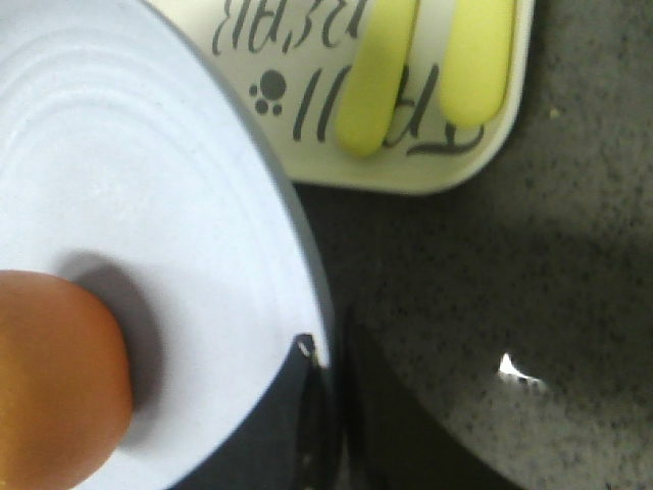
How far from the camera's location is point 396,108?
190mm

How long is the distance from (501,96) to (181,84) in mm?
104

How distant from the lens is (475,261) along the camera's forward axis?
17.9 cm

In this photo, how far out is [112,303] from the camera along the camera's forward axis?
0.154 meters

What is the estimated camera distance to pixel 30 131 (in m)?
0.158

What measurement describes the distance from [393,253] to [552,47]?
0.089 m

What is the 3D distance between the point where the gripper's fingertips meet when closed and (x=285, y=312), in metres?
0.018

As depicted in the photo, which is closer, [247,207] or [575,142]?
[247,207]

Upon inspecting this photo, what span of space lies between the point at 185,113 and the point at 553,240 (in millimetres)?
122

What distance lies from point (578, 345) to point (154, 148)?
0.143 metres

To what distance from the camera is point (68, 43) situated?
135 millimetres

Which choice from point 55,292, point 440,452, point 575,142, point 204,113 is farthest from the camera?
point 575,142

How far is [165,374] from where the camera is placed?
145 millimetres

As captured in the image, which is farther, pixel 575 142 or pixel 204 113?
pixel 575 142

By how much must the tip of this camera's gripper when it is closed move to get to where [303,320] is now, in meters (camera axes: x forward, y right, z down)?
(-0.006, -0.007, -0.013)

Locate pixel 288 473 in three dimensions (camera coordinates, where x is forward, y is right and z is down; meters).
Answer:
(0.064, -0.004, 0.030)

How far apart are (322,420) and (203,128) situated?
0.233 feet

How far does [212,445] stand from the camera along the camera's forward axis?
136 mm

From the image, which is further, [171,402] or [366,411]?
[171,402]

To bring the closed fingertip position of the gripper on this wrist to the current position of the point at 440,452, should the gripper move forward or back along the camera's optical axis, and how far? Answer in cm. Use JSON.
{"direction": "back", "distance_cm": 4.8}

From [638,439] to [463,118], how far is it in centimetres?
11.5

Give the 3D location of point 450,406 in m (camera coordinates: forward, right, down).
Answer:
(0.183, 0.046, 0.063)

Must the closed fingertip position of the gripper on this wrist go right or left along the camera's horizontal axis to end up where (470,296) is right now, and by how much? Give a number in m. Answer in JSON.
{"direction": "right", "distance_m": 0.050}

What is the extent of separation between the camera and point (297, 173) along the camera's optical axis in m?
0.208

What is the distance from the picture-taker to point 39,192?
163mm

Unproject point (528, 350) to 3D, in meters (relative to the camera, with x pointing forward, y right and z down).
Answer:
(0.171, 0.069, 0.040)

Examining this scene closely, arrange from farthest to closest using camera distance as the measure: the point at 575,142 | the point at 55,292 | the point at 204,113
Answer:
the point at 575,142 → the point at 55,292 → the point at 204,113
